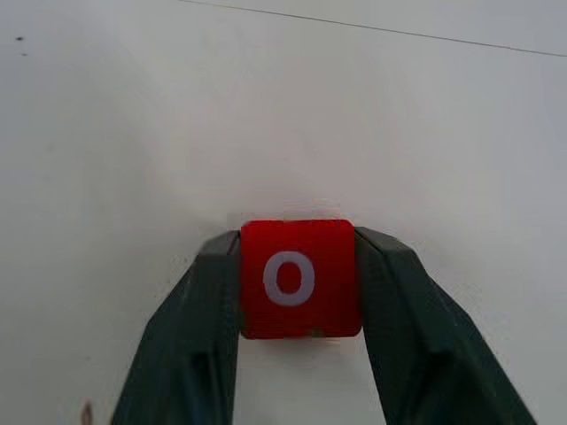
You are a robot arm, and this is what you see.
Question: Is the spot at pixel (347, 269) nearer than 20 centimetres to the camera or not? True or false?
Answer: true

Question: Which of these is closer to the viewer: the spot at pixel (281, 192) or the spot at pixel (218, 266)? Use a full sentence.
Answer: Between the spot at pixel (281, 192) and the spot at pixel (218, 266), the one more in the foreground is the spot at pixel (218, 266).

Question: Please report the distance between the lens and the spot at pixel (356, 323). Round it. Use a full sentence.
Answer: The camera sees the spot at pixel (356, 323) at a depth of 9 centimetres.

